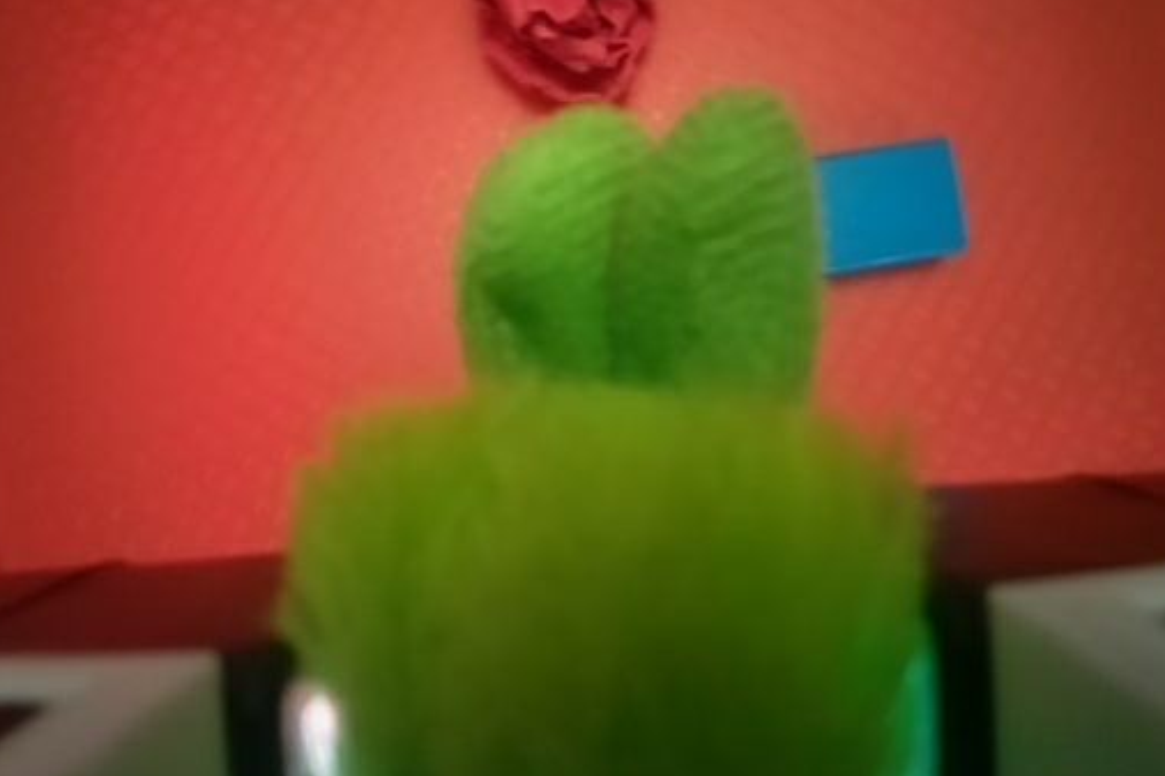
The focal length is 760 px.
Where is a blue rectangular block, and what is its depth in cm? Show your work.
Pixel: (892, 196)
Endpoints: (879, 149), (898, 263)
Apparent size = sqrt((898 - 879)**2 + (263 - 149)**2) = 116 px
Actual size ~ 2.9 cm
Depth = focal length * actual size / apparent size = 760 * 2.9 / 116 = 19.0 cm
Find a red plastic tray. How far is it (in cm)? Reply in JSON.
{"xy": [206, 113], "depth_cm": 20.6}
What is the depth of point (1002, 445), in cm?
20.5
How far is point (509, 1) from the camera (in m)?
0.195
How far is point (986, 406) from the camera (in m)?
0.205
